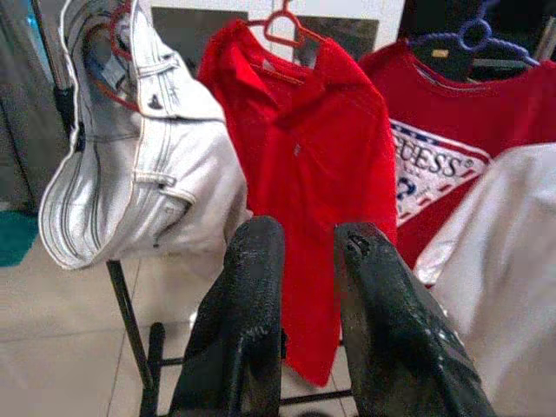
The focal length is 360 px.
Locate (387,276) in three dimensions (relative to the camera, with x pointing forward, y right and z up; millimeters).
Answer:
(68, 20, -13)

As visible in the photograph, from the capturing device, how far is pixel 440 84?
0.510m

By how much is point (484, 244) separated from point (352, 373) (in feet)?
1.348

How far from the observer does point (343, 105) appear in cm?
41.8

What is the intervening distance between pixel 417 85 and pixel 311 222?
26.5 centimetres

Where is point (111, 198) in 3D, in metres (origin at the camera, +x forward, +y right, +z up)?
(0.387, -0.188, 0.012)

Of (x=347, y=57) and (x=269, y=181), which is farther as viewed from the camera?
(x=269, y=181)

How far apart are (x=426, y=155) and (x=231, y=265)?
21.21 inches

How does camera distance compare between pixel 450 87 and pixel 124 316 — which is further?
pixel 124 316

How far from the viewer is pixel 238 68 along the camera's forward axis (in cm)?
49.8

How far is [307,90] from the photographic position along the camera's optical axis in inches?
17.11

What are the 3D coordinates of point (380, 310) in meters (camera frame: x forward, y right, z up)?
(0.063, 0.018, -0.018)

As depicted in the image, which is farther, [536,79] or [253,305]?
[536,79]

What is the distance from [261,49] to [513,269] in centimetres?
42.3

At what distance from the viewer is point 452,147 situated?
1.743ft

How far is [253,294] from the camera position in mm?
65

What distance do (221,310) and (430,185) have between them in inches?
21.92

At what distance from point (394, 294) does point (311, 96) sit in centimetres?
40.3

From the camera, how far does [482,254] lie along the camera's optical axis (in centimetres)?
41.9

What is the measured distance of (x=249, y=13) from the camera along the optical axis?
2.960ft

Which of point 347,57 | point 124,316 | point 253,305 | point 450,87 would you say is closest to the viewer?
point 253,305

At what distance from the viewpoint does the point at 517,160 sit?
15.72 inches

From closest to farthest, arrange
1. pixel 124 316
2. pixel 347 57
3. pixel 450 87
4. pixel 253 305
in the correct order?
pixel 253 305
pixel 347 57
pixel 450 87
pixel 124 316
